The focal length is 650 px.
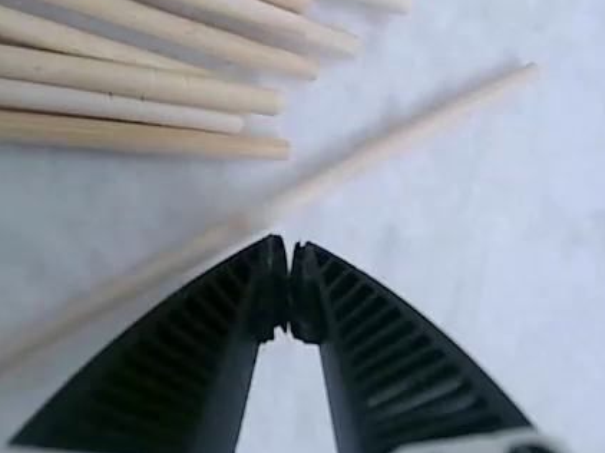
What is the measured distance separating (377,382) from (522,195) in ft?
0.40

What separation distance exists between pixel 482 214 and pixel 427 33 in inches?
2.22

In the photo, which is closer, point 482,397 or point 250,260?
point 482,397

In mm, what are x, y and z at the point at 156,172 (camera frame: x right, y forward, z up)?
(-37, 165, 14)

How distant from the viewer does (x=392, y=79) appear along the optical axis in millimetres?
185

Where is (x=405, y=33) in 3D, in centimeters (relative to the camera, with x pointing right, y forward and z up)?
(3.0, 18.6, 5.6)

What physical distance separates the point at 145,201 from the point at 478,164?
3.85 inches

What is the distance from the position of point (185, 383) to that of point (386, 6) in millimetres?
124

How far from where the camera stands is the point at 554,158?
8.00 inches

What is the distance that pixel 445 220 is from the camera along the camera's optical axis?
0.19 metres

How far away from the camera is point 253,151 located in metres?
0.17

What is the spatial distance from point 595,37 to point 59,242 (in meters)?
0.17

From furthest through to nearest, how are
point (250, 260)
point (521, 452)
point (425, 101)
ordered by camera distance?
point (425, 101)
point (250, 260)
point (521, 452)

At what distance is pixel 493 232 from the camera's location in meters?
0.20

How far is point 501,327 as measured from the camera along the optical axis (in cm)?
20.0

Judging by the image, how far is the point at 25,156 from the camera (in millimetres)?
155

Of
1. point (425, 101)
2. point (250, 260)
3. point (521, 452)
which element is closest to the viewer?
point (521, 452)

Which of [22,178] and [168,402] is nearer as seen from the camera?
[168,402]

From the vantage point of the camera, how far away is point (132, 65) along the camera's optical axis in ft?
0.51

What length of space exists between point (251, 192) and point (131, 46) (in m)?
0.05

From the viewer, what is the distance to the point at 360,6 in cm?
18.1

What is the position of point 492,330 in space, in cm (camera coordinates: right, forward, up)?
(5.7, 19.9, -3.1)

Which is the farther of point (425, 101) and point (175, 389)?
point (425, 101)
